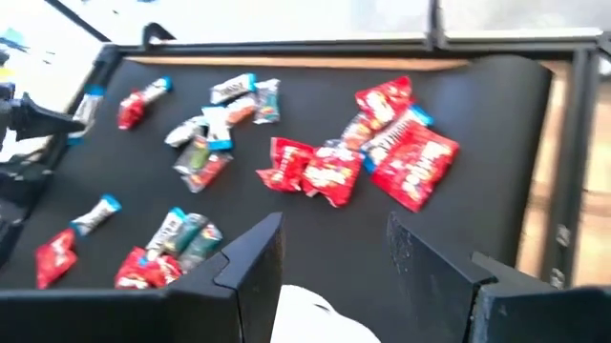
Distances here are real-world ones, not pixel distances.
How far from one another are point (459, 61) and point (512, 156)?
139mm

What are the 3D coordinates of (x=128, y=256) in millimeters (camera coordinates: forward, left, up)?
(474, 284, -133)

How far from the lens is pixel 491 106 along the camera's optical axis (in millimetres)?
324

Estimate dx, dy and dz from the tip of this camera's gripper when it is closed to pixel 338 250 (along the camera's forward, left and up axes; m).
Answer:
(0.236, -0.020, -0.070)

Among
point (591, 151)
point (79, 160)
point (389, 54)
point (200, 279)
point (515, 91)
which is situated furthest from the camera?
point (79, 160)

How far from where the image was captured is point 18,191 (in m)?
0.61

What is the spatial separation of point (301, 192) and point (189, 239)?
0.18m

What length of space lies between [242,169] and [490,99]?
0.33 metres

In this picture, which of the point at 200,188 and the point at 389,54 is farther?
the point at 200,188

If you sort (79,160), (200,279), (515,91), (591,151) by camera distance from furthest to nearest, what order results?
1. (79,160)
2. (515,91)
3. (591,151)
4. (200,279)

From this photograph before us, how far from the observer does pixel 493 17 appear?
1345mm

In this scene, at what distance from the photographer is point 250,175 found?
0.44 meters

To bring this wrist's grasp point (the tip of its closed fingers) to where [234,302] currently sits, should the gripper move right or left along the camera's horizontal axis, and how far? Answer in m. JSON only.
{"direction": "left", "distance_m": 0.025}

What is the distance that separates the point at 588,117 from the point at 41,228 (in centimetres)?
85.7

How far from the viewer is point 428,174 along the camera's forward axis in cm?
31.5

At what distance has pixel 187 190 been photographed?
478 mm

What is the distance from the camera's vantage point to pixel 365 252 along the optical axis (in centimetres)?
33.2

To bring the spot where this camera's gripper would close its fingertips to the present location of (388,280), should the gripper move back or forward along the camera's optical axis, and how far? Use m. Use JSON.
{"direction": "forward", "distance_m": 0.200}

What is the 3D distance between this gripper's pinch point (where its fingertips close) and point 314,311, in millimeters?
169

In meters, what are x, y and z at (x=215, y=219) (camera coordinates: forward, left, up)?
(0.434, 0.135, -0.068)

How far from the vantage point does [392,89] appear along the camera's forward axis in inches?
15.19

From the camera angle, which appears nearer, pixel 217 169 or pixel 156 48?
pixel 217 169

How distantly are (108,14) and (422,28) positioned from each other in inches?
115.10

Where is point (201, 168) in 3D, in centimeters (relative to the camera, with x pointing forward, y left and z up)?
(47.5, 16.9, 0.5)

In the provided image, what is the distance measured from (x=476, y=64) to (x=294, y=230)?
0.941 ft

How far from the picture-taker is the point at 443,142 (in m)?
0.32
